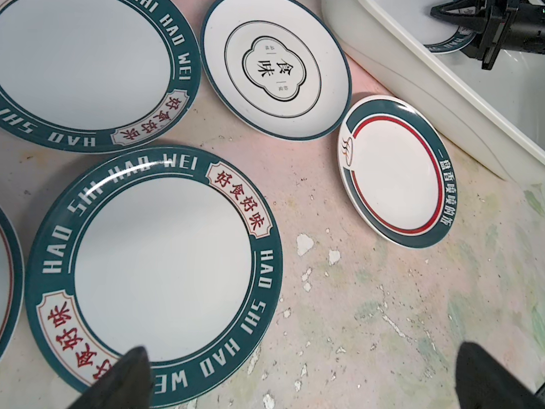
<question>Keeping the camera still, which direction would the lettered plate at <70, 48> have to move to be centred left-to-right in the image? Answer left or right.</question>
<answer>Right.</answer>
<question>Someone wants to drag the lettered plate at <70, 48> to the round white green-lettered plate at <396, 167>. Do they drag it right or left in the picture?</question>
<answer>Right.</answer>
<question>If the gripper moves 10 cm forward, will its fingertips overshoot the round white green-lettered plate at <396, 167>? Write 1 for yes and 0 for no.</question>
<answer>0</answer>
<question>Imagine the robot picked up the round white green-lettered plate at <396, 167> and placed it at the lettered plate at <70, 48>. Would it have moved the object closer to the camera or farther from the camera?</question>
<answer>Closer.</answer>
<question>To land on the round white green-lettered plate at <396, 167>, should the lettered plate at <70, 48> move up or down on screen?</question>
<answer>Down.</answer>
